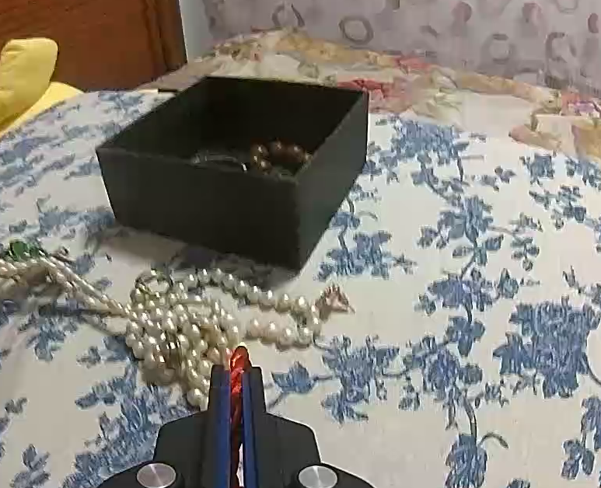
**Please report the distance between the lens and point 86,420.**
~0.182 m.

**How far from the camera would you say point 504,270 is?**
~0.252 m.

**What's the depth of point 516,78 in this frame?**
~1.919 m.

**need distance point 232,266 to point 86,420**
~0.114 m.

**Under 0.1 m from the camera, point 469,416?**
No.

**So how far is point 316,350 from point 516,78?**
~2.122 m.

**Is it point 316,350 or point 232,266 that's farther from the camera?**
Point 232,266.

